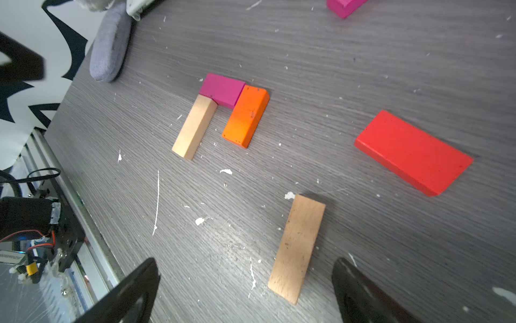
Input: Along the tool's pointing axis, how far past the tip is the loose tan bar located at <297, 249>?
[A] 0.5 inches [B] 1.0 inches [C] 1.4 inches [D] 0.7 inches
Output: C
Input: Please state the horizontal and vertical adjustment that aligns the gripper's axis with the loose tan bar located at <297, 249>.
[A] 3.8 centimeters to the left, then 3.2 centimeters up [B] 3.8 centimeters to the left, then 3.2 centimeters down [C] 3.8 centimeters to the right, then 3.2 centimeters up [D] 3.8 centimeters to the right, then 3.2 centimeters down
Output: D
